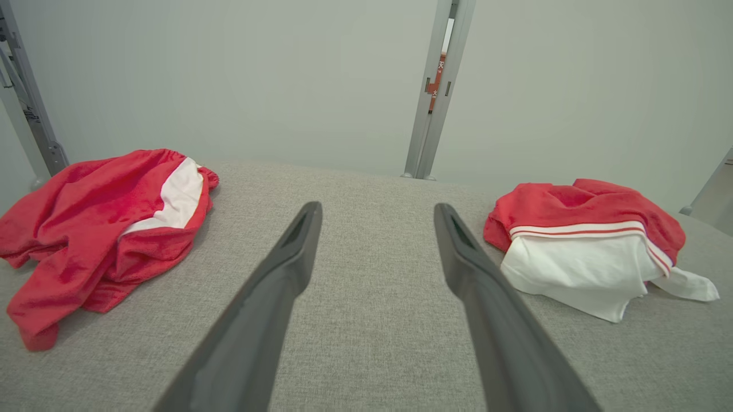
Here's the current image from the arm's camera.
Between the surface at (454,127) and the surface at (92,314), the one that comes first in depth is the surface at (92,314).
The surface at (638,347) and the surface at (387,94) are 64 centimetres apart.
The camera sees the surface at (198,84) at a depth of 68 centimetres.
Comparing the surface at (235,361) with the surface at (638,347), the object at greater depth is the surface at (638,347).
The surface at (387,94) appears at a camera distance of 70 centimetres.
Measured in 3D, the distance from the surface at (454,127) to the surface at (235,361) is 77 centimetres.
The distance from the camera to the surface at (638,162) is 81 centimetres.
